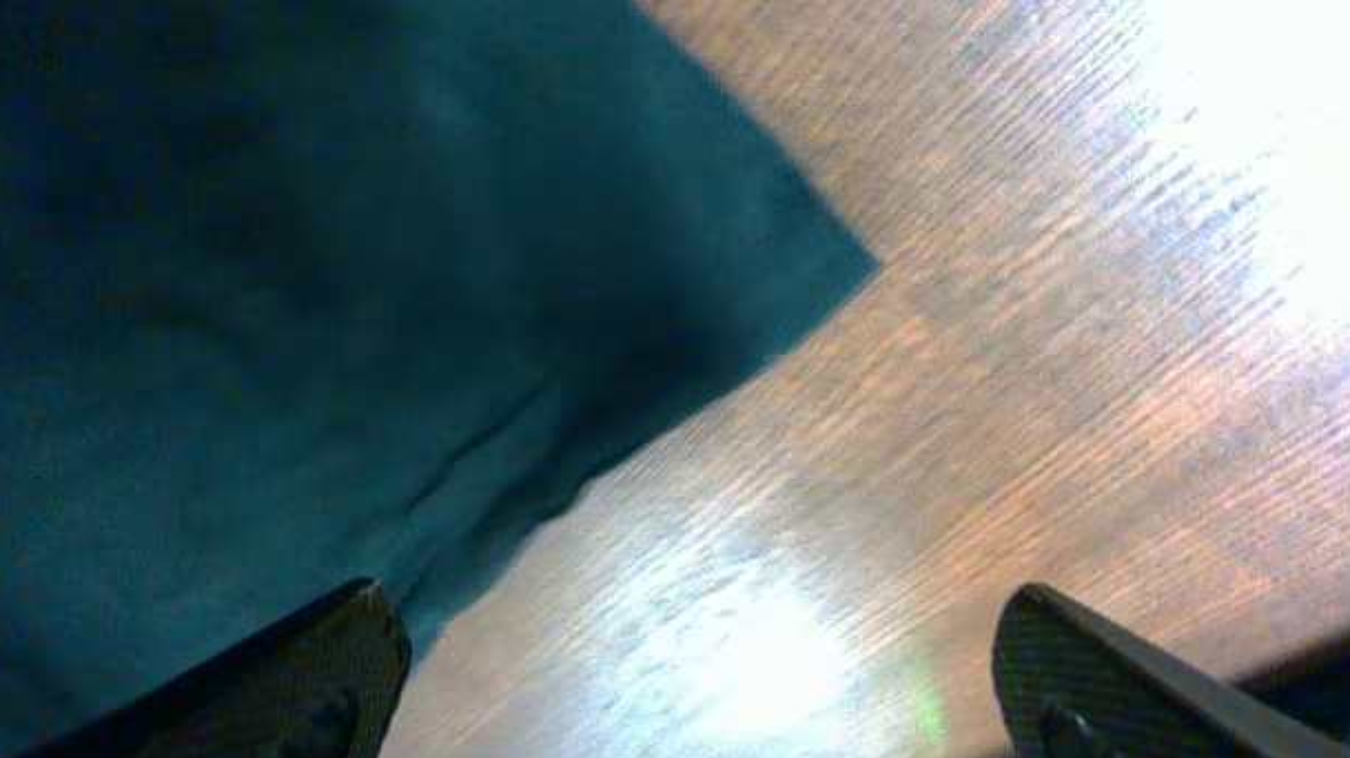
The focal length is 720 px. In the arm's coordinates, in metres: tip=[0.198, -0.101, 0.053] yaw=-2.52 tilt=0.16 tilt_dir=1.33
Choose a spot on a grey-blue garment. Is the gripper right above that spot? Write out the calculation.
Grey-blue garment: at (408, 233)
Spot straight below the gripper: (736, 398)
Offset right in the image ≈ -0.065 m
Offset up in the image ≈ 0.034 m
Image right, in the arm's axes = (cos(yaw), sin(yaw)) = (cos(-2.52), sin(-2.52)) = (-0.813, -0.582)
Image up, in the arm's axes = (-sin(yaw), cos(yaw)) = (0.582, -0.813)
Move = offset right · image right + offset up · image up = -0.065 · (-0.813, -0.582) + 0.034 · (0.582, -0.813) = (0.073, 0.010) m
Target = tip + move = (0.198, -0.101) + (0.073, 0.010) = (0.271, -0.091) m
Length of the move = √(0.073² + 0.010²) = 0.074 m
Lined up (within 0.02 m)? 0.074 ≥ 0.02, so no
